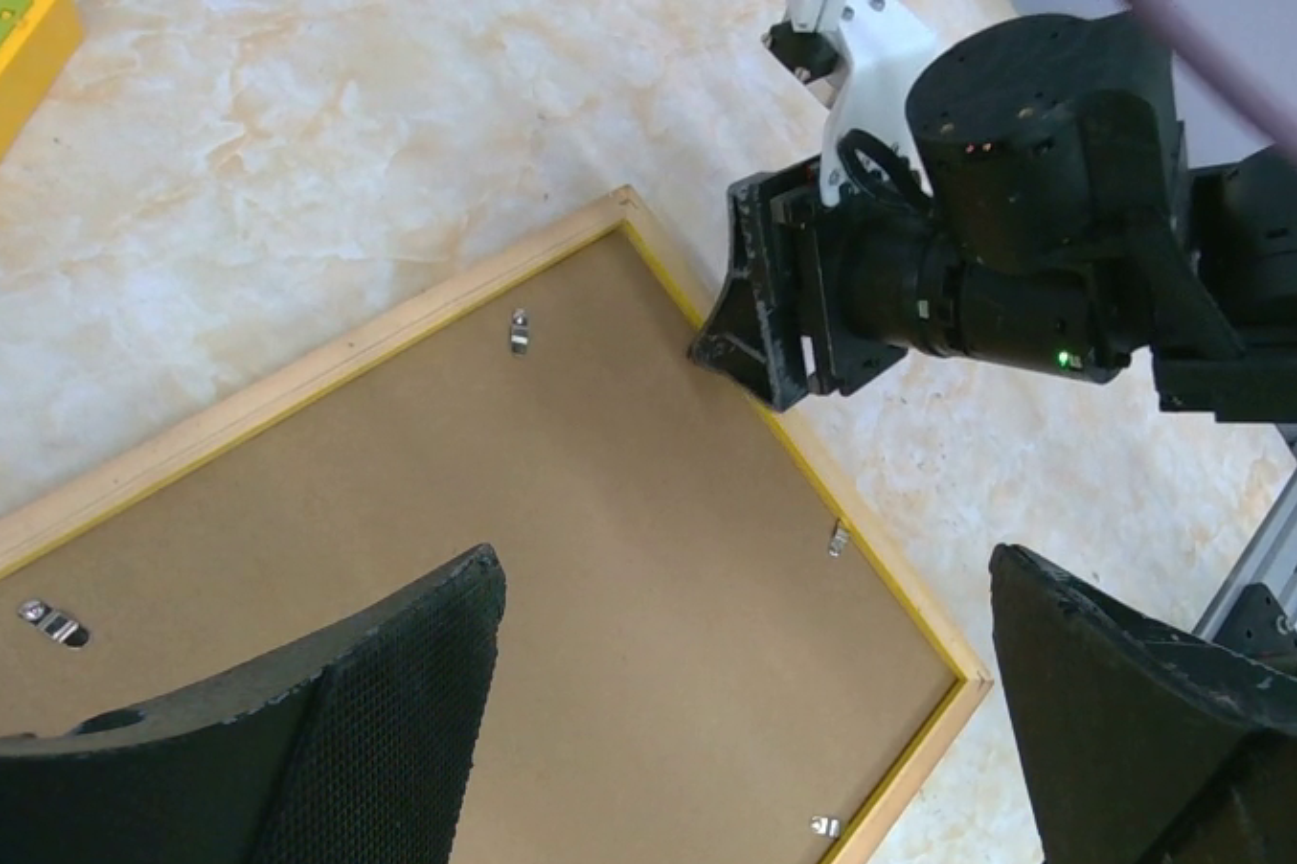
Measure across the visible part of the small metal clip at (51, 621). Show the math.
Real size ≈ 2.3 cm
Edge pixels: (25, 604), (84, 643)
Size in the image = √((84 − 25)² + (643 − 604)²) = 71 px
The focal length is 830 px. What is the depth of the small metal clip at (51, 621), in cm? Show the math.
Distance from the camera = focal length × real size / size in the image = 830 × 2.3 / 71 = 26.9 cm
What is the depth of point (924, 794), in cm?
44.4
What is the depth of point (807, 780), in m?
0.407
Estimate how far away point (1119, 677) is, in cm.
9.6
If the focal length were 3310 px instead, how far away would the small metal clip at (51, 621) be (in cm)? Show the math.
Distance from the camera = focal length × real size / size in the image = 3310 × 2.3 / 71 = 107.2 cm
